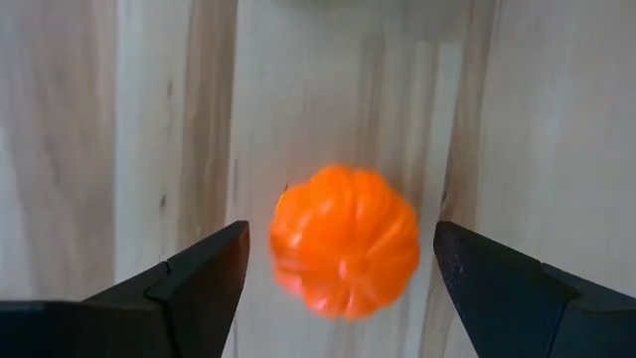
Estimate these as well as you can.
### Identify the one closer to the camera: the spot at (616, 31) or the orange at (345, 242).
The orange at (345, 242), it seems.

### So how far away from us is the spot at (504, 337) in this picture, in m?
0.074m, roughly.

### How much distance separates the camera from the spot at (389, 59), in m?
I'd estimate 0.126m.

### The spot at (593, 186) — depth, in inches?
Its depth is about 5.4in.

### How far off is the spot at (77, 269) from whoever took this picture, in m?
Roughly 0.132m.

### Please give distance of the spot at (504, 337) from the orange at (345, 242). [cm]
Approximately 4.7cm.

